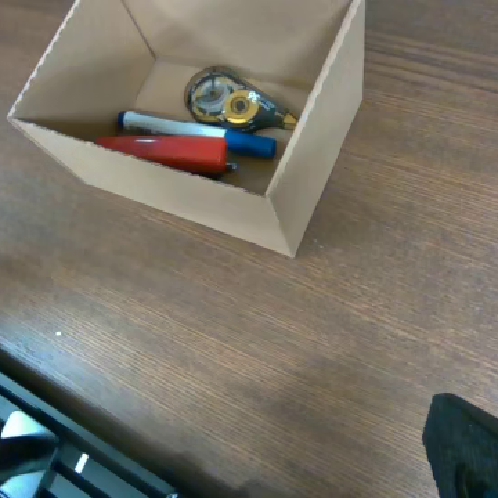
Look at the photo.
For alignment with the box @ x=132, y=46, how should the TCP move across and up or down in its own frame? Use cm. Go 6.9 cm to the left and 6.9 cm up.
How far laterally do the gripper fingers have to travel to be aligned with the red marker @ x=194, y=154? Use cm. About 1.5 cm to the left, I think.
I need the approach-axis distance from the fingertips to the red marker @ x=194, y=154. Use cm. The red marker @ x=194, y=154: 25.0 cm.
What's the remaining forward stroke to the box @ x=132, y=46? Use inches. Around 13.0 in to go.
